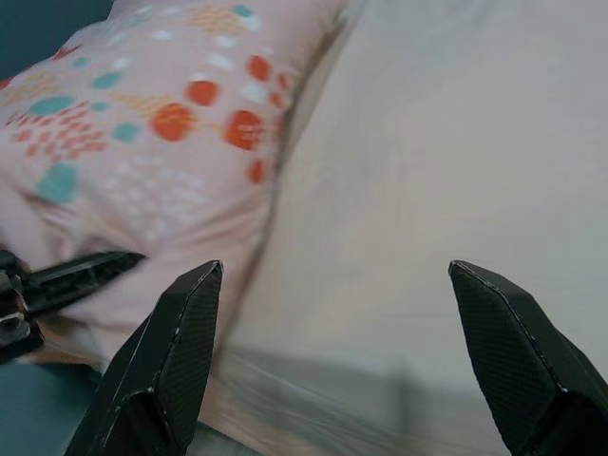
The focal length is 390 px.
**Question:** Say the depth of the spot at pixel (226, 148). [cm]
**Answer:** Approximately 33 cm

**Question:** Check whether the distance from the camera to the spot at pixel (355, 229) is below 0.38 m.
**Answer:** Yes

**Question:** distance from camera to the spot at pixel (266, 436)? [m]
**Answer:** Approximately 0.32 m

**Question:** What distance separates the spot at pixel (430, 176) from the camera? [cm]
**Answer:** Approximately 32 cm

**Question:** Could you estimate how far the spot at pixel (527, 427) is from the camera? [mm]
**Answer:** Approximately 75 mm

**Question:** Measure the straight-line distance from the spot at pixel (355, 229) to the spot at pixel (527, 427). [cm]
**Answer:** Approximately 23 cm

